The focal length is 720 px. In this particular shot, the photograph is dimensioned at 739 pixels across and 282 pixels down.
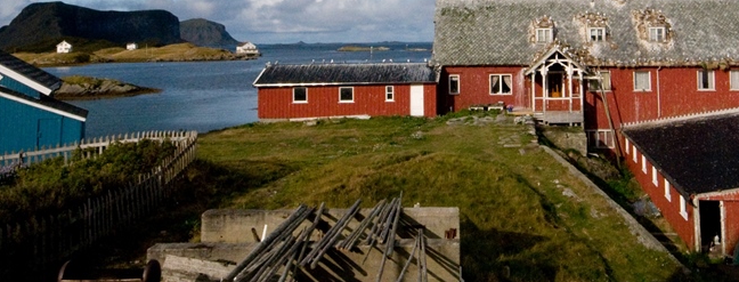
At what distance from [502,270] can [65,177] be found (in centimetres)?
1177

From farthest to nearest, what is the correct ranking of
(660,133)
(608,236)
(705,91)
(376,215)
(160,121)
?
(160,121) → (705,91) → (660,133) → (608,236) → (376,215)

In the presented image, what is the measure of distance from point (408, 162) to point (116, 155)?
8.66 meters

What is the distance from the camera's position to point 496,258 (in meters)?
16.0

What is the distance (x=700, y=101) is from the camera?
36861 millimetres

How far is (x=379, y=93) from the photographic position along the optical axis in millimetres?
40299

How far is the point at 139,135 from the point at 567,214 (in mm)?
14561

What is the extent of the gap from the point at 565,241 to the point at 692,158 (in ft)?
30.2

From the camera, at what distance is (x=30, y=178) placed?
20.7 metres

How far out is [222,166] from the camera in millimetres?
25189

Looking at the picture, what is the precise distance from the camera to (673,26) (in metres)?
39.0

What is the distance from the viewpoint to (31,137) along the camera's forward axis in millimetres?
27267

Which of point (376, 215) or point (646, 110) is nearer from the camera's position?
point (376, 215)

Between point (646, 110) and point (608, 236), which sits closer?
point (608, 236)

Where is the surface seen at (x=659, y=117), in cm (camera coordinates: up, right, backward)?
(131, 1564, -3723)

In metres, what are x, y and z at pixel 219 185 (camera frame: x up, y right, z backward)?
(-1.34, -4.40, -22.49)

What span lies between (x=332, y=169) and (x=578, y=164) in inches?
436

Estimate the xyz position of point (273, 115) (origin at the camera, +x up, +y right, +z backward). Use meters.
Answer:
(1.37, -5.15, -40.86)

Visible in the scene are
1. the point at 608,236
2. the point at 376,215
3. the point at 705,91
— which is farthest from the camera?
the point at 705,91

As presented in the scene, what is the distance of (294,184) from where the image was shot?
22308 millimetres

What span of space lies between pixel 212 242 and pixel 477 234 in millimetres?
7326

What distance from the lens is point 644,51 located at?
124 ft
